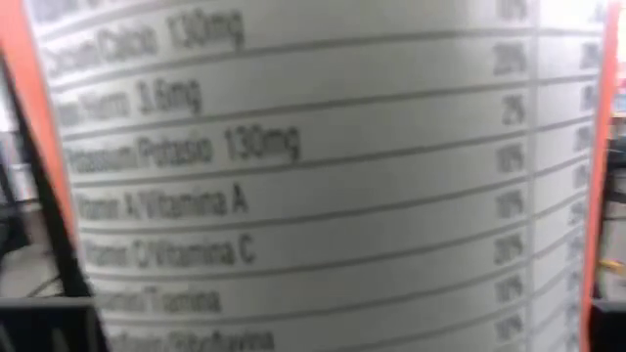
The spot at pixel (55,259) has a depth from the camera of 24.0 in.
